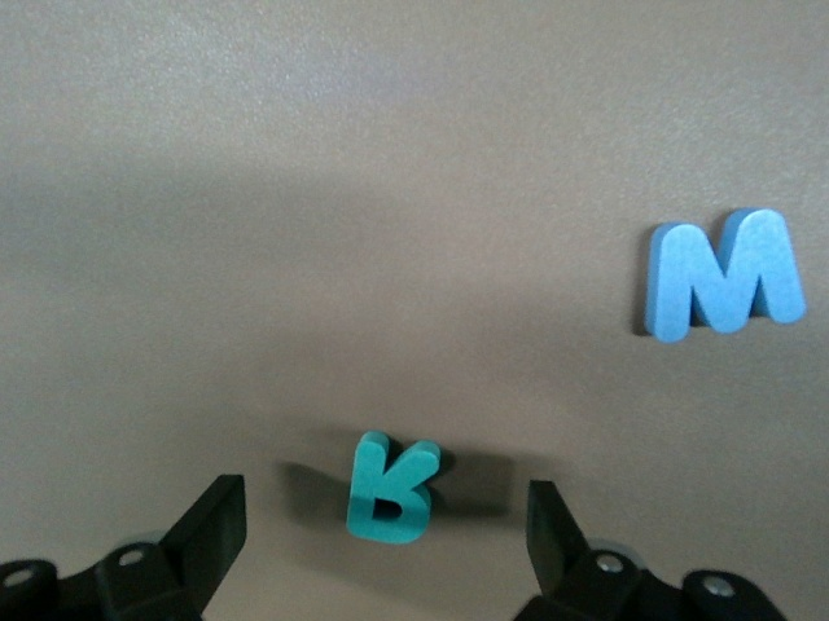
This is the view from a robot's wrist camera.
Prompt: What's the actual width across the teal letter, in inches? A rough figure will do.
Response: Around 1 inch across.

